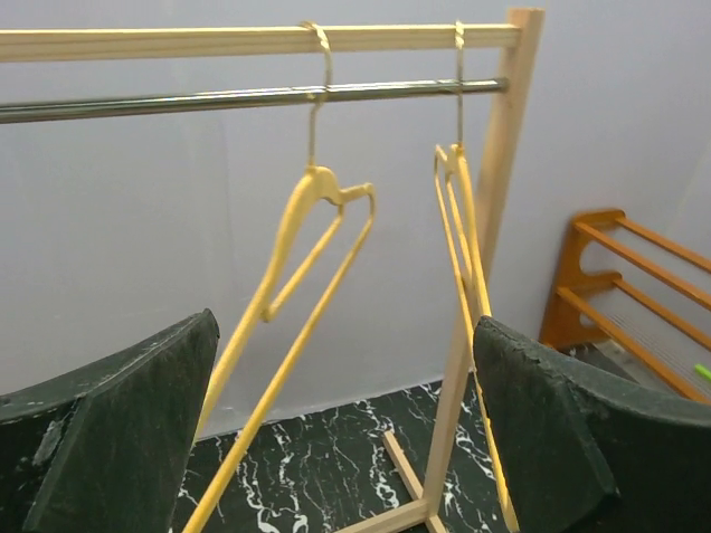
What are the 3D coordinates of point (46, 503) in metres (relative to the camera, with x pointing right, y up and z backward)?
(-0.049, -0.038, -0.067)

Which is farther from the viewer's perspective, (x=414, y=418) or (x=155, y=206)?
(x=414, y=418)

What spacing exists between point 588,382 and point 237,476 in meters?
0.67

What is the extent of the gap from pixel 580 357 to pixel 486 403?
867 mm

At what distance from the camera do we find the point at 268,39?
0.22m

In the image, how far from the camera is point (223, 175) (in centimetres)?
54.7

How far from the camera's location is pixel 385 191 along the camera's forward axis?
629 millimetres

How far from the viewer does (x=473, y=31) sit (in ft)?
0.86

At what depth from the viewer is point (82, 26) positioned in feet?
1.39

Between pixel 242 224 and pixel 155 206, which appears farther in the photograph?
pixel 242 224

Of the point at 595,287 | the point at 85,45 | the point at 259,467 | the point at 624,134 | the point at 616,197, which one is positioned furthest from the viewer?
the point at 595,287

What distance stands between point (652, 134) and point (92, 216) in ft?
2.77

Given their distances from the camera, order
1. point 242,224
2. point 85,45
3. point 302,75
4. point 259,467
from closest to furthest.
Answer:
point 85,45 → point 302,75 → point 242,224 → point 259,467

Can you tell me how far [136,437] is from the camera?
0.10 metres

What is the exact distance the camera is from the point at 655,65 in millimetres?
651

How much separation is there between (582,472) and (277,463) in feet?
2.18

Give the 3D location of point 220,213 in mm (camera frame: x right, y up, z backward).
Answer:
(-176, 69, -570)

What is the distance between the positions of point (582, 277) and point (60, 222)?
0.85m

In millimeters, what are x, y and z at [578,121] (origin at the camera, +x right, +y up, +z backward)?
(339, 221, -669)

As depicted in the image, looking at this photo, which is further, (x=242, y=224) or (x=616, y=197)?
(x=616, y=197)

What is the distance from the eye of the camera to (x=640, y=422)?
0.209ft

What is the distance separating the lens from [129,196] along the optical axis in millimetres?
524

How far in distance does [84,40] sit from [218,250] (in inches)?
16.07
